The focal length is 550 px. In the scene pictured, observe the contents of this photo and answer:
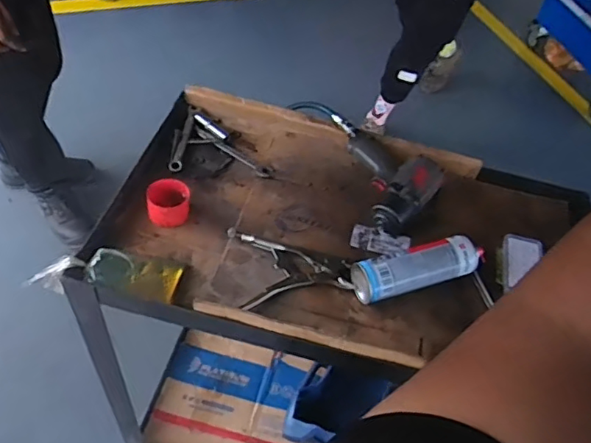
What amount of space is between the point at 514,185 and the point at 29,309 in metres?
1.449

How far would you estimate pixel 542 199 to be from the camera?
1.029m

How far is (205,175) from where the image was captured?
3.267 feet

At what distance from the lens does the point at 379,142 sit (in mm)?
1033

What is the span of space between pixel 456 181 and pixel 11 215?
1518 mm

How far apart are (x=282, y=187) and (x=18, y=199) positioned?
1311mm

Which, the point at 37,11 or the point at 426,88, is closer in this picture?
the point at 37,11

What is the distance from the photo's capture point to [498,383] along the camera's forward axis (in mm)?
233

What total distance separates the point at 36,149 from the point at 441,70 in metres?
1.782

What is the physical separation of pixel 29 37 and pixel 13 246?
68.4cm

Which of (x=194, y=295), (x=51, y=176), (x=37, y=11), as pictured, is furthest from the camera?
(x=51, y=176)

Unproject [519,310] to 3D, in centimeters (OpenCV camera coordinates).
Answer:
(10.9, 4.4, 26.3)

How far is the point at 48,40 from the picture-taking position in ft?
5.213

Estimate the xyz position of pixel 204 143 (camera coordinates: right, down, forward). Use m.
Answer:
(-0.169, -0.144, 1.034)

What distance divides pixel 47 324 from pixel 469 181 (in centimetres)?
131.2

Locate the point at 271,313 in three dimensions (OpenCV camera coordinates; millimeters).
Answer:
(-36, 140, 847)

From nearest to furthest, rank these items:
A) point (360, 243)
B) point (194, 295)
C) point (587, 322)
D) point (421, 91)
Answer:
point (587, 322)
point (194, 295)
point (360, 243)
point (421, 91)

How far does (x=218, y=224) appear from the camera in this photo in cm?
94.0

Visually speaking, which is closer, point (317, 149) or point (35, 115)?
point (317, 149)

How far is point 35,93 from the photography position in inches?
64.20

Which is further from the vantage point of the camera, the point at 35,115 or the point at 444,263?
the point at 35,115

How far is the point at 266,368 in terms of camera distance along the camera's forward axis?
1599mm

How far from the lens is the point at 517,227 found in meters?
1.038
